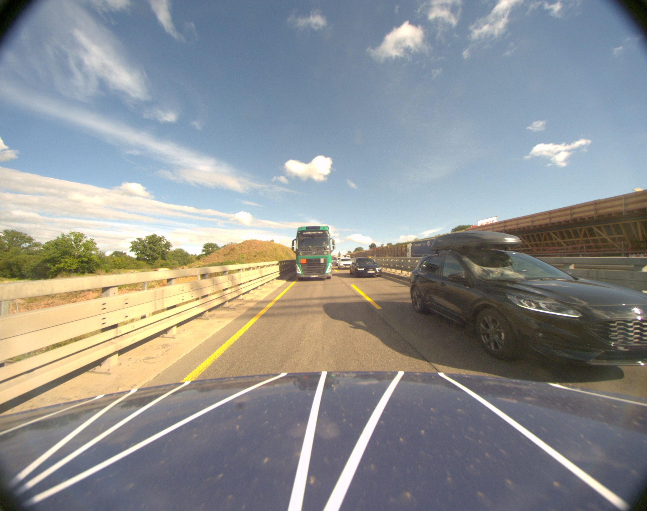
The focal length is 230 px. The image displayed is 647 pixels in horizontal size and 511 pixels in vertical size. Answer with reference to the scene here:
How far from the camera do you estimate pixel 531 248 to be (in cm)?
2532

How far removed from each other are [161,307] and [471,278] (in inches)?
264

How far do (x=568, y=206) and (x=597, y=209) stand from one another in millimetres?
2295

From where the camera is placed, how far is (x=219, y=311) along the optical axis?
7.07m

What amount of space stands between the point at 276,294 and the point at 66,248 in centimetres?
10215

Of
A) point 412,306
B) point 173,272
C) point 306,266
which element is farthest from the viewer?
point 173,272

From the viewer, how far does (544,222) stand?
2256 centimetres

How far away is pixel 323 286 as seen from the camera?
13.1 m

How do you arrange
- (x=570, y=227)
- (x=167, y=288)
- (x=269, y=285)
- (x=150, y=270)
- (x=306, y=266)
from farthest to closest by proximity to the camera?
1. (x=150, y=270)
2. (x=570, y=227)
3. (x=306, y=266)
4. (x=269, y=285)
5. (x=167, y=288)

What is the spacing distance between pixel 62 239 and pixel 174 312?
110m

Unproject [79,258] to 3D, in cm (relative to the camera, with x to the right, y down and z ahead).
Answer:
(-8242, 26, 7625)

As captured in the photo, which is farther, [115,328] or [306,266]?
[306,266]

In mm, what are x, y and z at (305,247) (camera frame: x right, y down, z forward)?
(-1347, -729, 16070)

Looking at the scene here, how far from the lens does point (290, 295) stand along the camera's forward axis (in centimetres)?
1024

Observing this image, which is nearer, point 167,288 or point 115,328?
point 115,328

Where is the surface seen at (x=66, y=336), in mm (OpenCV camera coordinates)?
(-2796, 846, 2459)

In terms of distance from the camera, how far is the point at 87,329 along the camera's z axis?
270 cm

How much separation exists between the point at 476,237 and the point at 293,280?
892 inches

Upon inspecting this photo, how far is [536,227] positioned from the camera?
937 inches

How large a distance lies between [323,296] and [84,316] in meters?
7.68

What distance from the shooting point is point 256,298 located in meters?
9.43

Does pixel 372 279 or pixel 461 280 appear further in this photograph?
pixel 372 279

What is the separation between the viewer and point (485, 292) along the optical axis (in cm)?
390
